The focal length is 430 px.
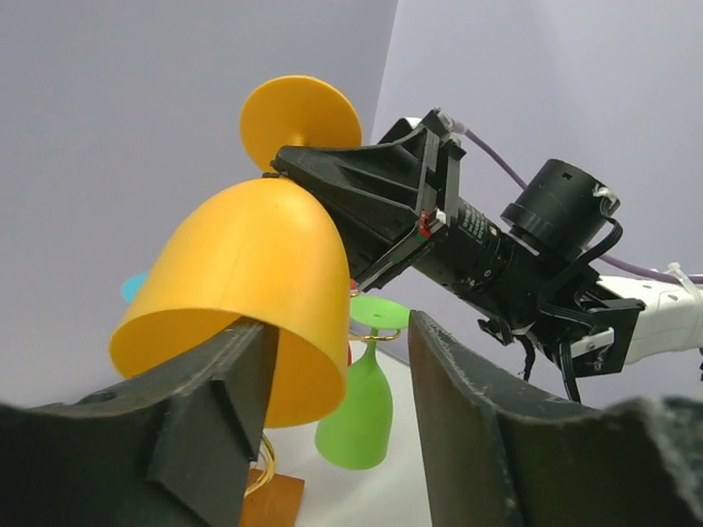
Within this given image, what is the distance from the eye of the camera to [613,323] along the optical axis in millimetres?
299

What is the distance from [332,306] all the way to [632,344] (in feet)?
0.881

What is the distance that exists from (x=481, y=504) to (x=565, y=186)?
0.248m

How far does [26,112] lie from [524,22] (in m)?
0.829

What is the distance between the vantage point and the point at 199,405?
80 mm

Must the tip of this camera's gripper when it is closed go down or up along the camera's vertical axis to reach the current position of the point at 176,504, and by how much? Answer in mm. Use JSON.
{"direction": "down", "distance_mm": 24}

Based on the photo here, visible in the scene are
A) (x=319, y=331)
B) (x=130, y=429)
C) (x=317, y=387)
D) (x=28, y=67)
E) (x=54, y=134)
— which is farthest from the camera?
(x=54, y=134)

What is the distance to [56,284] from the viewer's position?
24.08 inches

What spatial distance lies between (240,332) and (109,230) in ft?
2.054

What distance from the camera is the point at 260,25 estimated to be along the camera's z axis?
696mm

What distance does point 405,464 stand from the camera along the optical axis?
703mm

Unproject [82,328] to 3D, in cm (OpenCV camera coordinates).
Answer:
(-42.8, 9.6, 66.7)

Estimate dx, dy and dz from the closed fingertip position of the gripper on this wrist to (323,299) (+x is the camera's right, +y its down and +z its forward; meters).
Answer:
(-0.007, -0.005, 0.003)

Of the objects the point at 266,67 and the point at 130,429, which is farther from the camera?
the point at 266,67

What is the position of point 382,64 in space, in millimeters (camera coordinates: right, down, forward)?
(60, -458, 962)

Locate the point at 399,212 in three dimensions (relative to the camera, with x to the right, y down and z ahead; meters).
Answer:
(0.022, -0.029, 0.224)

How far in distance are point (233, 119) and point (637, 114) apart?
2.287ft

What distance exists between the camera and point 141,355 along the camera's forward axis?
0.493 ft

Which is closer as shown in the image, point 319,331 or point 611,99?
point 319,331

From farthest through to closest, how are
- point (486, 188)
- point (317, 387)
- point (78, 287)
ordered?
1. point (486, 188)
2. point (78, 287)
3. point (317, 387)

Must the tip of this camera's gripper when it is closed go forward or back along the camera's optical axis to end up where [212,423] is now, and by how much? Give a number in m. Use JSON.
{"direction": "back", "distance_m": 0.062}

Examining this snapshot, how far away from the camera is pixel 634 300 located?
316 mm

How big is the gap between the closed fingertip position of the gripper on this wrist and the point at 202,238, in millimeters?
56

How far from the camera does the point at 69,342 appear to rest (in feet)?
2.162

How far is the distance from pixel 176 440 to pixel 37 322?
0.694m

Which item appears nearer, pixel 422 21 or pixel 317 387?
pixel 317 387

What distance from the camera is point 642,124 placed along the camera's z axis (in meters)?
0.737
